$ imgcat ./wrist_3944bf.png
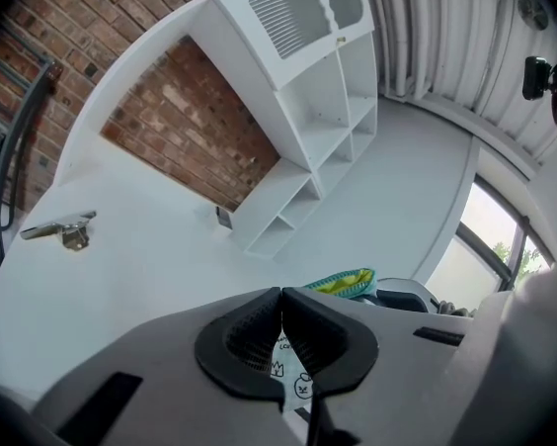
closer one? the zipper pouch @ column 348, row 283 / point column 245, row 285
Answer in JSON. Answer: {"estimate": "zipper pouch @ column 348, row 283"}
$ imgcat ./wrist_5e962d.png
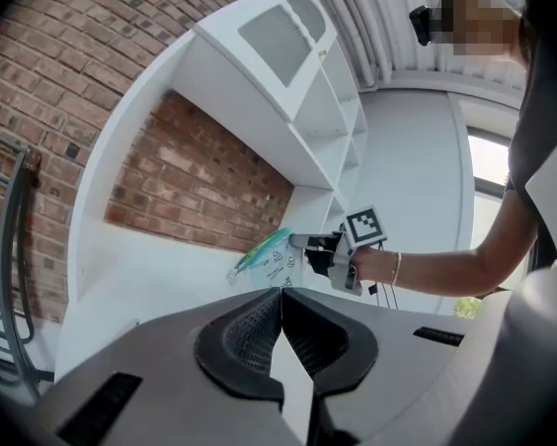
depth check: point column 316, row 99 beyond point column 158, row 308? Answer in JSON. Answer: {"estimate": true}
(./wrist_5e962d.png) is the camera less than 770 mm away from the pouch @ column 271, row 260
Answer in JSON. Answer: {"estimate": true}
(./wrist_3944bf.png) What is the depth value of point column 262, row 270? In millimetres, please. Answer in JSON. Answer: {"estimate_mm": 706}
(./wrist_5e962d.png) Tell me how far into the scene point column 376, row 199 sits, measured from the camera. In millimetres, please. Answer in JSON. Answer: {"estimate_mm": 870}
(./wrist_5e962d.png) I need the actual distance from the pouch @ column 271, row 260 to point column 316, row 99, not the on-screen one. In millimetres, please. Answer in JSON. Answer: {"estimate_mm": 679}
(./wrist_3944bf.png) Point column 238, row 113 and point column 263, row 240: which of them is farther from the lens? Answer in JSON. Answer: {"estimate": "point column 263, row 240"}
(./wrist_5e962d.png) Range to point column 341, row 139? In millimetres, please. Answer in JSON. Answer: {"estimate_mm": 678}
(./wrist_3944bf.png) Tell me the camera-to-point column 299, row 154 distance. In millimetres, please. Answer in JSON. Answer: {"estimate_mm": 606}
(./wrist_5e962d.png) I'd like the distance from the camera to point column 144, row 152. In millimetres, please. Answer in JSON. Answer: {"estimate_mm": 345}
